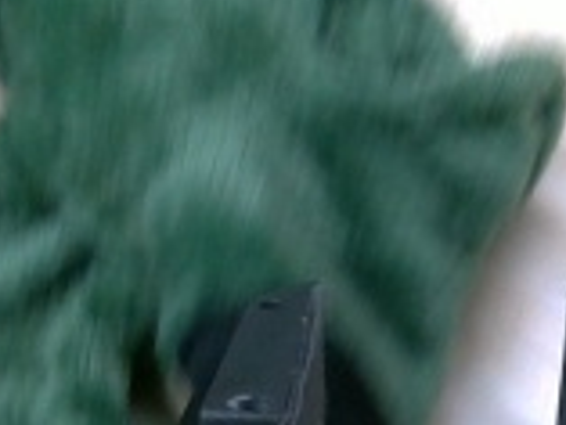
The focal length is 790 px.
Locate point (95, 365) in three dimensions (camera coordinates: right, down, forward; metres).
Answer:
(-0.037, 0.031, 0.158)

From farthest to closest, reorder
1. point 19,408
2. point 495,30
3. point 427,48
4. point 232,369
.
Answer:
point 495,30 → point 427,48 → point 19,408 → point 232,369

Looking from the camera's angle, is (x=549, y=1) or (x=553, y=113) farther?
(x=549, y=1)

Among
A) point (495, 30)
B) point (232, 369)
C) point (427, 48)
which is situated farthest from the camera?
point (495, 30)

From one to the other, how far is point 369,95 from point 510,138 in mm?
32

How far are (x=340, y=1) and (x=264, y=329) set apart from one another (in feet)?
0.378

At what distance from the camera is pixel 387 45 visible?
0.580 feet

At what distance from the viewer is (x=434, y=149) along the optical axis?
6.49 inches

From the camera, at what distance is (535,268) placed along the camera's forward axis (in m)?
0.182

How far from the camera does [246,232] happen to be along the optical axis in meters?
0.137

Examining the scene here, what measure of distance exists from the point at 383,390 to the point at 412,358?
0.021 meters

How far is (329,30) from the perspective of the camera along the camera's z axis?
0.180 m

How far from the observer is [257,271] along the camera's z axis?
13.6 centimetres

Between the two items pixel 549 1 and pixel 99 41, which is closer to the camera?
pixel 99 41

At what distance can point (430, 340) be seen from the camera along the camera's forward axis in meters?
0.156

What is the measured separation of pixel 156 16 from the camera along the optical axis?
17.9cm

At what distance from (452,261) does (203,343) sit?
0.057 metres

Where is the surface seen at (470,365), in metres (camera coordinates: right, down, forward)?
(0.042, 0.034, 0.171)

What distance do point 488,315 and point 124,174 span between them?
8.7 centimetres

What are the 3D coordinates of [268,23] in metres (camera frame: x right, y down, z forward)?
(-0.002, -0.040, 0.174)

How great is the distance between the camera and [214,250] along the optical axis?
0.138m

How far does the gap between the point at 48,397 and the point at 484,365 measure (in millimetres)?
92

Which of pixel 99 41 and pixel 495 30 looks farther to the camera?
pixel 495 30
